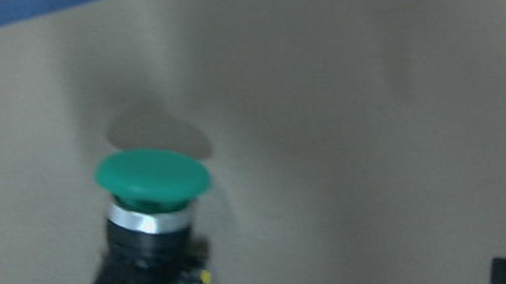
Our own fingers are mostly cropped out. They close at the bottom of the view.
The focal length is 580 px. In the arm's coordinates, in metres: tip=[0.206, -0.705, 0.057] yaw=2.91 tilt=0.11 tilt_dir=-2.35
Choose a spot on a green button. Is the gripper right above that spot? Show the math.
Green button: at (154, 182)
Spot straight below the gripper: (288, 213)
Error right in the image ≈ -0.045 m
Error up in the image ≈ 0.021 m
Image right, in the arm's axes = (cos(yaw), sin(yaw)) = (cos(2.91), sin(2.91)) = (-0.973, 0.230)
Image up, in the arm's axes = (-sin(yaw), cos(yaw)) = (-0.230, -0.973)
Move = error right × image right + error up × image up = -0.045 × (-0.973, 0.230) + 0.021 × (-0.230, -0.973) = (0.039, -0.031) m
New position = tip + move = (0.206, -0.705) + (0.039, -0.031) = (0.245, -0.736) m
Distance to move = √(0.039² + (-0.031)²) = 0.050 m
Lined up (within 0.02 m)? 0.050 ≥ 0.02, so no
